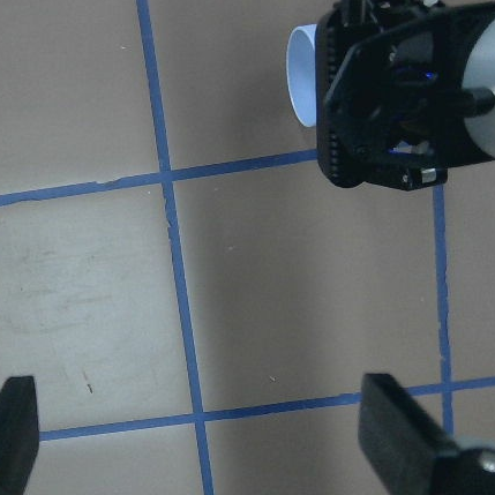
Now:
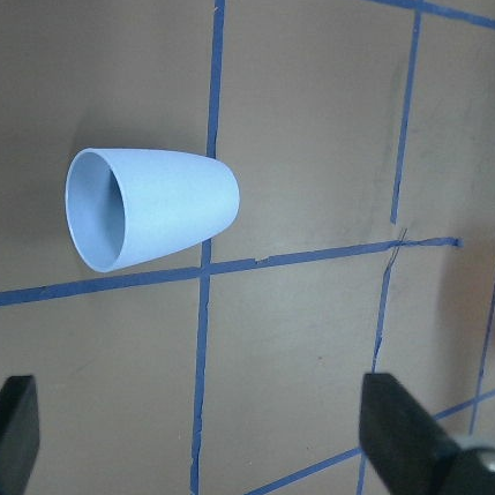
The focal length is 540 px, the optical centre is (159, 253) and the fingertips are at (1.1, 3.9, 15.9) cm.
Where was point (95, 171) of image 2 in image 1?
[306, 52]
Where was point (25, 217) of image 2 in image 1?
[258, 100]
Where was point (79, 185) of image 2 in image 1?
[298, 67]
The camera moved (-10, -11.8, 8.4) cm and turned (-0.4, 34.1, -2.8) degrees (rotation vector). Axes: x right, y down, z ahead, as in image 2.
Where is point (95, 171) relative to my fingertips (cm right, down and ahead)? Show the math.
Match in image 1: (306, 52)
Lens distortion: small
With the camera's turn undone = (306, 52) rotated by (0.4, -34.1, 2.8) degrees = (-15, 44)
Shift in y = 44 − 171 = -127 px
Pixels from centre = 44 − 253 = -209 px
Depth = (focal length × move down − pixels from centre × move ahead) / shift = (540 × (-11.8) − (-209) × 8.4) / (-127) = (-6372 − (-1755.6)) / (-127) = -4616.4 / (-127) = 36.3 cm
Right of the camera = (x − centre x) × depth / focal length = (95 − 159) × 36.3 / 540 = -4.3 cm
Down from the camera = (y − centre y) × depth / focal length = (171 − 253) × 36.3 / 540 = -5.5 cm
Offset = (right, down, depth) − fingertips = (-4.3, -5.5, 36.3) − (1.1, 3.9, 15.9) = (-5.4, -9.4, 20.4) cm
Between the fingers? no
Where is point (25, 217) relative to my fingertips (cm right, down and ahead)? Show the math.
Match in image 1: (258, 100)
Lens distortion: small
With the camera's turn undone = (258, 100) rotated by (0.4, -34.1, 2.8) degrees = (-70, 82)
Shift in y = 82 − 217 = -135 px
Pixels from centre = 82 − 253 = -171 px
Depth = (focal length × move down − pixels from centre × move ahead) / shift = (540 × (-11.8) − (-171) × 8.4) / (-135) = (-6372 − (-1436.4)) / (-135) = -4935.6 / (-135) = 36.6 cm
Right of the camera = (x − centre x) × depth / focal length = (25 − 159) × 36.6 / 540 = -9.1 cm
Down from the camera = (y − centre y) × depth / focal length = (217 − 253) × 36.6 / 540 = -2.4 cm
Offset = (right, down, depth) − fingertips = (-9.1, -2.4, 36.6) − (1.1, 3.9, 15.9) = (-10.2, -6.3, 20.7) cm
Between the fingers? no
